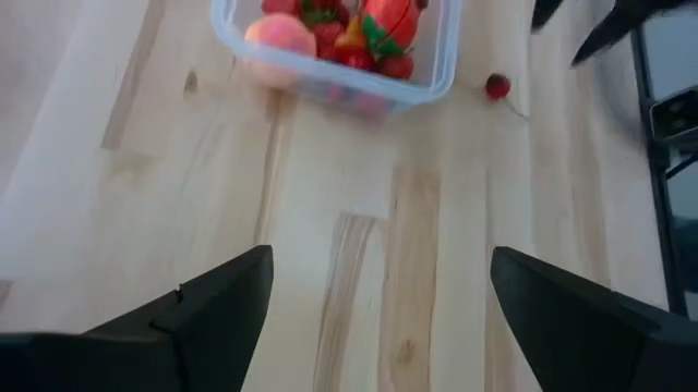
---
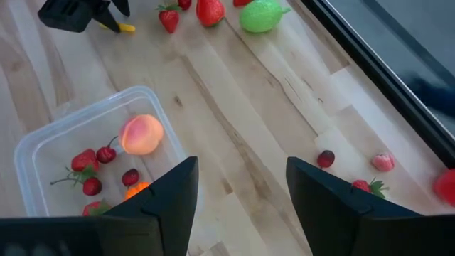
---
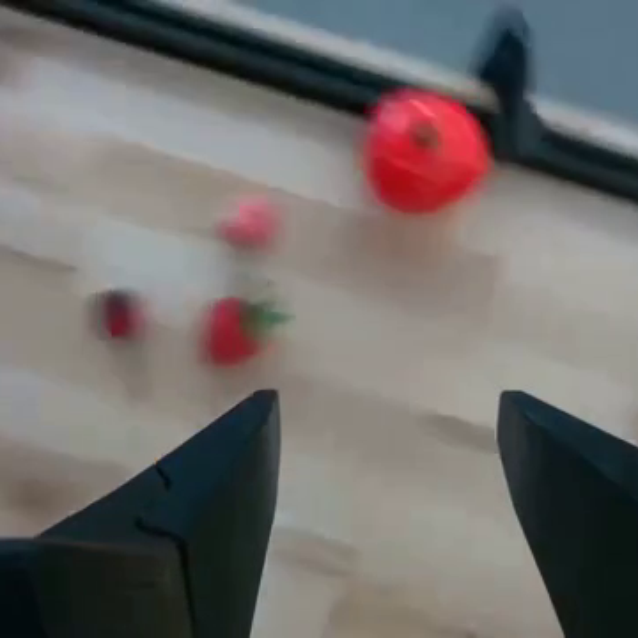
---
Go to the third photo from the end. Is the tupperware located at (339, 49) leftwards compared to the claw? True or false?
true

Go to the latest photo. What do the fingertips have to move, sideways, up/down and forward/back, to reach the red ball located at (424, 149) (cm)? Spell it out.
right two centimetres; up three centimetres; forward eighteen centimetres

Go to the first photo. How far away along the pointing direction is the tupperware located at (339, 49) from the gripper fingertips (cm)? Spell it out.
twenty centimetres

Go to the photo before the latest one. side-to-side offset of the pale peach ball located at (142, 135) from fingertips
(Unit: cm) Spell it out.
left eleven centimetres

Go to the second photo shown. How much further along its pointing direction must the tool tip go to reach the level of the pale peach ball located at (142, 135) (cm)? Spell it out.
seventeen centimetres

